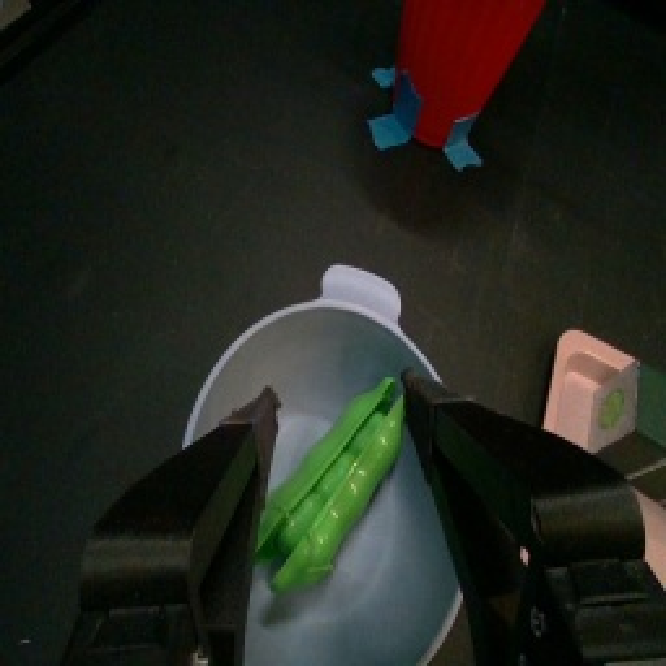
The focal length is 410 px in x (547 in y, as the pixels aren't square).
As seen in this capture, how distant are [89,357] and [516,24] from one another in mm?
261

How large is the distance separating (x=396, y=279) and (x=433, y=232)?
0.130 ft

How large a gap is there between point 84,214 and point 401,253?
18.9 cm

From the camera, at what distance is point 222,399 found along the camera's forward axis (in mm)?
168

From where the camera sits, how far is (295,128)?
0.917 ft

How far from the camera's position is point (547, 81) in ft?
1.11

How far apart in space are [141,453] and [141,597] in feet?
0.46

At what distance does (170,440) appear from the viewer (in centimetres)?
19.9

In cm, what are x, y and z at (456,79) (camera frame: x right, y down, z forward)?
(7.4, -11.6, 24.4)

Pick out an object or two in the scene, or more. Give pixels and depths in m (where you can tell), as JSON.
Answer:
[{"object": "pale bowl", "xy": [248, 391]}, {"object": "green pea pod", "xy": [334, 479], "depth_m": 0.172}]

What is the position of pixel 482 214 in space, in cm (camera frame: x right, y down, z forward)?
(10.1, -6.2, 27.8)

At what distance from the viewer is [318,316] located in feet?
0.59

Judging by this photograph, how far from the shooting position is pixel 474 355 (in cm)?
24.0

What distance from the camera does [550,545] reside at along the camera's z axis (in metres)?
0.07

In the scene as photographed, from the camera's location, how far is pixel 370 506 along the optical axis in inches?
7.67

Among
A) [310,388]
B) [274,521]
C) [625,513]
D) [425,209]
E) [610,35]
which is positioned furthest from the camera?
[610,35]

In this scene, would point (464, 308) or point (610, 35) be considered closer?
point (464, 308)

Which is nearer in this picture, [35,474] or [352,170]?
[35,474]
